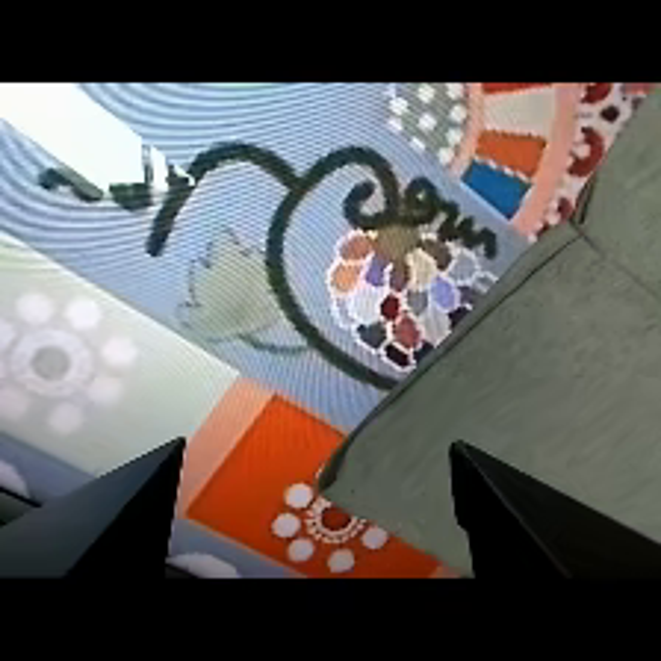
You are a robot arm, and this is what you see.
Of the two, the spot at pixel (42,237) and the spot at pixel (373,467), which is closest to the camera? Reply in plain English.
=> That would be the spot at pixel (42,237).
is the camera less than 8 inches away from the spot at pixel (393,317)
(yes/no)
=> no
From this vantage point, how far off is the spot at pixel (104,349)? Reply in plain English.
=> Roughly 11.7 inches from the viewpoint.
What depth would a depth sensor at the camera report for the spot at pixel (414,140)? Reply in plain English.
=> The spot at pixel (414,140) sits about 11.6 inches away.
